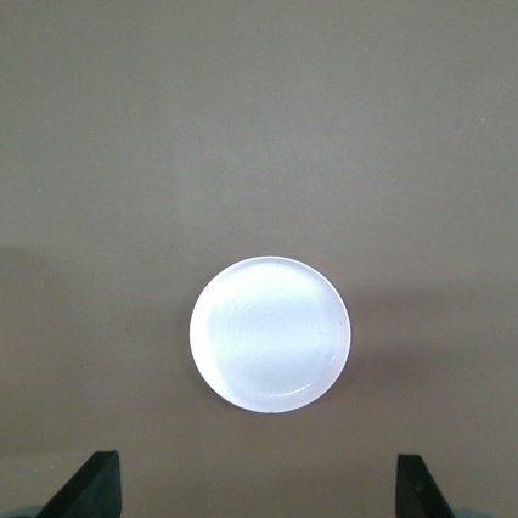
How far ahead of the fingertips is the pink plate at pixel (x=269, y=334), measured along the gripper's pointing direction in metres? Roughly 0.395 meters
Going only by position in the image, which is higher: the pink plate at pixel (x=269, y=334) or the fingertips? The pink plate at pixel (x=269, y=334)
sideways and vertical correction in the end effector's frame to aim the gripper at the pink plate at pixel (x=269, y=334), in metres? Left by 0.016 meters, down by 0.035 meters
